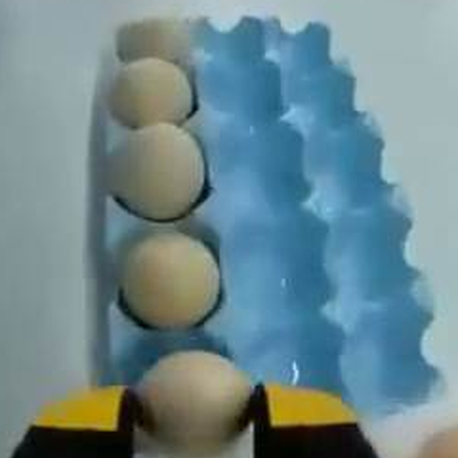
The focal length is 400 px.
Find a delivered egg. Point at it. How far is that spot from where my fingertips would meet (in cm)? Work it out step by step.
Where the fingertips would meet: at (226, 363), depth ≈ 12.8 cm
Delivered egg: at (153, 92), depth ≈ 18.2 cm
Ahead = object depth - fingertip depth = 18.2 - 12.8 = 5.4 cm
Right of the fingertips ≈ -3.0 cm
Down from the fingertips ≈ -10.5 cm
Straight-line distance = √(ahead² + right² + down²) = √(5.4² + (-3.0)² + (-10.5)²) = 12.2 cm
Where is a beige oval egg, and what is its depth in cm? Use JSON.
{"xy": [195, 395], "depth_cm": 9.8}
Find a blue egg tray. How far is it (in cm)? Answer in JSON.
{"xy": [323, 310], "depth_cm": 15.3}
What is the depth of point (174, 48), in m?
0.207
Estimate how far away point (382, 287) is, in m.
0.170
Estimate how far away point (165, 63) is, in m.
0.190
